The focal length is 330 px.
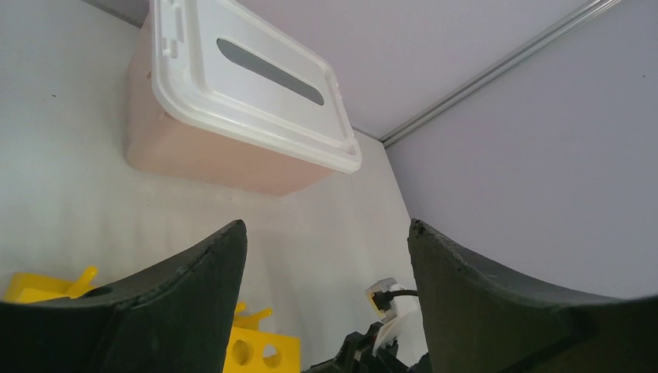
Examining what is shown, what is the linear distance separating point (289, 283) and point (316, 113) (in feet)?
0.797

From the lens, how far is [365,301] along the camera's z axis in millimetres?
588

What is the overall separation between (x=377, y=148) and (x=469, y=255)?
33.67 inches

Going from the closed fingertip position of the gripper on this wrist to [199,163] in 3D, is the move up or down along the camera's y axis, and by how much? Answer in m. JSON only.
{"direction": "up", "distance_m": 0.046}

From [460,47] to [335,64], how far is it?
0.294 metres

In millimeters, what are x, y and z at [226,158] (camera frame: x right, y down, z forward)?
(-121, -34, 388)

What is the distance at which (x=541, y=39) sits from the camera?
2.558ft

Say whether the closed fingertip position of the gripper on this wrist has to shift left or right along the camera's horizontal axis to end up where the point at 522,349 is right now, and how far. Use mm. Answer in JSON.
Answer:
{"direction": "right", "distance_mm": 37}

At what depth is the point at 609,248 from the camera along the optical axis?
654 mm

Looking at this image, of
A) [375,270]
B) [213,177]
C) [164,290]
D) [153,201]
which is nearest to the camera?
[164,290]

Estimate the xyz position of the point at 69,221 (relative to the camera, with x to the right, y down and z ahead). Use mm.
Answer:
(-250, 33, 316)

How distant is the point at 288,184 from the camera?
497 mm

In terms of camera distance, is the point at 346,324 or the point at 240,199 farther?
the point at 346,324

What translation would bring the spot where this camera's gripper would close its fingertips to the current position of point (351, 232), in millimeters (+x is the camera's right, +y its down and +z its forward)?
(42, 70, 504)

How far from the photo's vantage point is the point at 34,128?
331 millimetres

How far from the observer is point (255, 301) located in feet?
1.394

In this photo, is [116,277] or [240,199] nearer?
[116,277]

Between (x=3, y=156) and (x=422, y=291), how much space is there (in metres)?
0.384

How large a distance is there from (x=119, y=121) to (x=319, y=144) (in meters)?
0.244

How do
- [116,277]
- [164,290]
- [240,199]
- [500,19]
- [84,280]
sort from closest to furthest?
1. [164,290]
2. [84,280]
3. [116,277]
4. [240,199]
5. [500,19]

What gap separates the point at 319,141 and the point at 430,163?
0.579 metres

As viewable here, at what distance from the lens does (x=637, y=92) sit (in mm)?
663

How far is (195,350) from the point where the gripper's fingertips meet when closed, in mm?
73

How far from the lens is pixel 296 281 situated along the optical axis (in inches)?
19.28

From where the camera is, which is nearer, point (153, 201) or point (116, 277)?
point (116, 277)

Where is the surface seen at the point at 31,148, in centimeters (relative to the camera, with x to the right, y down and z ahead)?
(-29.1, -3.8, 32.1)

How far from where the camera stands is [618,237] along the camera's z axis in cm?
64.8
